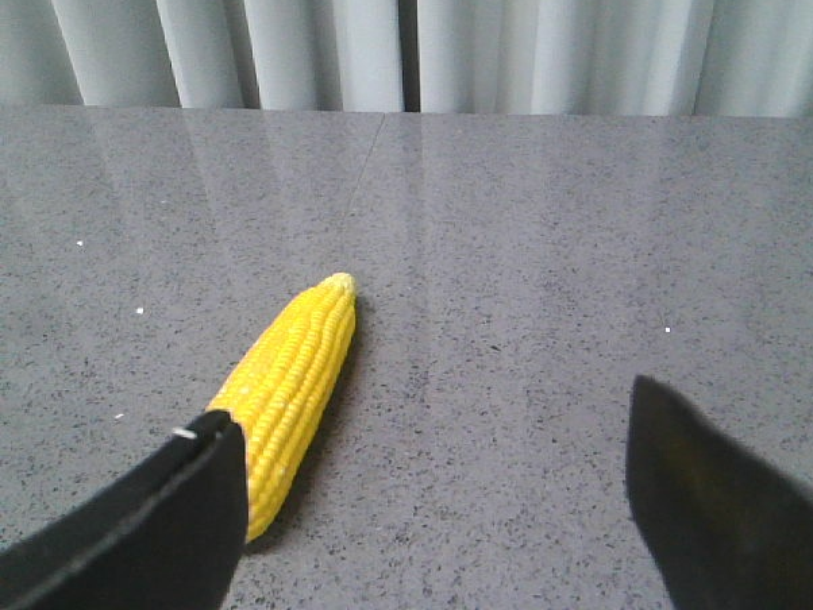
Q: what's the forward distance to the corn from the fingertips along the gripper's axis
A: 175 mm
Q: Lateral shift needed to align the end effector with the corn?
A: left: 75 mm
